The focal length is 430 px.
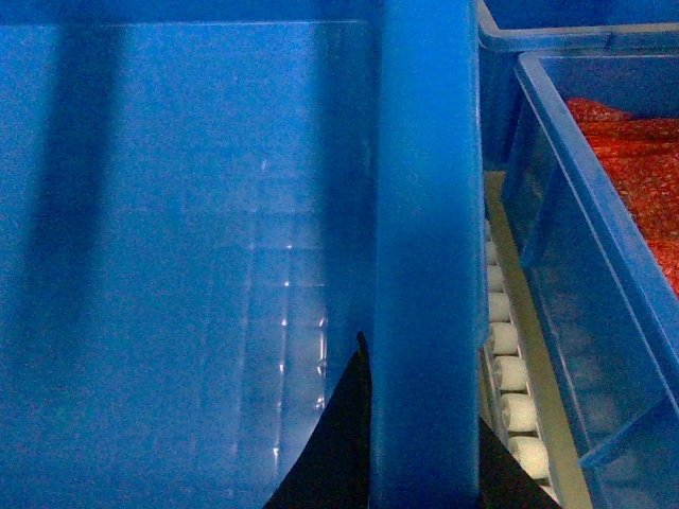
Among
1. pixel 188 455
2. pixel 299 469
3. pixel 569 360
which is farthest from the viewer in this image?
pixel 569 360

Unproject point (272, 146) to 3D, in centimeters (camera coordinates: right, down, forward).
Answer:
(-4.5, -6.9, 25.1)

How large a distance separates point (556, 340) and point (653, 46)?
0.345 metres

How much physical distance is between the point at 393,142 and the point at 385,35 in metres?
0.020

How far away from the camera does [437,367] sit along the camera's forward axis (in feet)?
0.212

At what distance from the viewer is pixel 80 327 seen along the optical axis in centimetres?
22.7

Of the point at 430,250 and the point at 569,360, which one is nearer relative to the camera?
the point at 430,250

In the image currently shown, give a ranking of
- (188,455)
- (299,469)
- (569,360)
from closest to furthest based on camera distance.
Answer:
(299,469) < (188,455) < (569,360)

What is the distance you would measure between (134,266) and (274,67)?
0.485 ft

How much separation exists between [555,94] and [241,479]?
391 mm

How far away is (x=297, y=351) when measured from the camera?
0.219m

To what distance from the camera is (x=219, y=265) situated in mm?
234

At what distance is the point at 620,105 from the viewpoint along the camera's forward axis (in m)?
0.418

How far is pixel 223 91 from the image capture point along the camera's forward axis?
26.1cm

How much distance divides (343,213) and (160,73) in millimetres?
150

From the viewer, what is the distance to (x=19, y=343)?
0.227m

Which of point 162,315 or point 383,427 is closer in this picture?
point 383,427

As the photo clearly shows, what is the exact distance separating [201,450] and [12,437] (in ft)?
0.331

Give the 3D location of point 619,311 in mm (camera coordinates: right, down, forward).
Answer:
(158, 28, 246)

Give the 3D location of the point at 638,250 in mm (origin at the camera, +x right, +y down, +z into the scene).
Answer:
(159, -7, 231)

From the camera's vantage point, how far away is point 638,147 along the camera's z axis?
39.2 cm

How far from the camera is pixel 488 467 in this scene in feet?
0.211

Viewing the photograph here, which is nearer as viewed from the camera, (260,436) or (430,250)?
(430,250)
